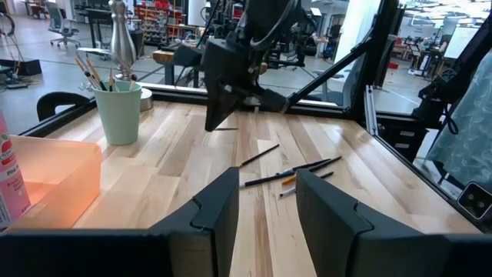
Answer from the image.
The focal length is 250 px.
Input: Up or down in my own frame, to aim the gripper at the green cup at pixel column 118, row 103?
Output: down
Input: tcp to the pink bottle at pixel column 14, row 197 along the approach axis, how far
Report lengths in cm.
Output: 12.7
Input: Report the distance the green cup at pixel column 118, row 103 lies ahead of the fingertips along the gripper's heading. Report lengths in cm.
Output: 33.4
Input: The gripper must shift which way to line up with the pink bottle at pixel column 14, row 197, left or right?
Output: left
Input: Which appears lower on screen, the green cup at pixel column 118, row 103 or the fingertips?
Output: the fingertips
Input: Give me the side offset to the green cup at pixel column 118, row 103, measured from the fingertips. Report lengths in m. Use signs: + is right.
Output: -0.237
